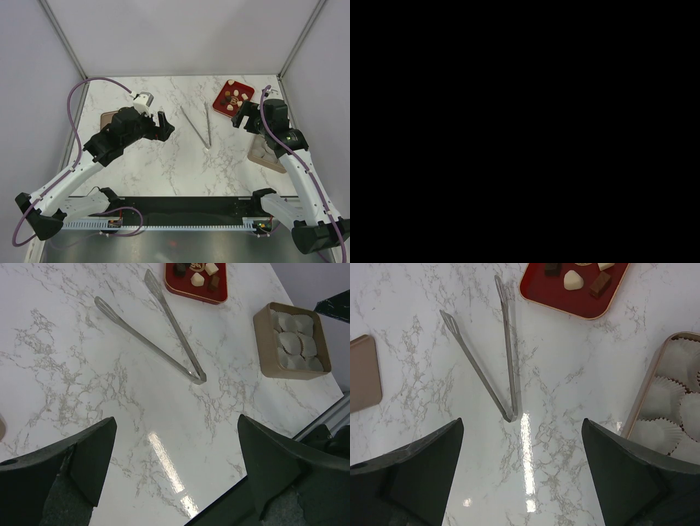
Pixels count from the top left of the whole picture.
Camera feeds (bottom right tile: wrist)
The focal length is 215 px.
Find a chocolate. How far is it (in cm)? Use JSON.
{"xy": [573, 280], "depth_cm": 36.1}
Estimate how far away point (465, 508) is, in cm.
43.0
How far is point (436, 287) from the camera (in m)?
0.484
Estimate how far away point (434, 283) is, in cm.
48.8
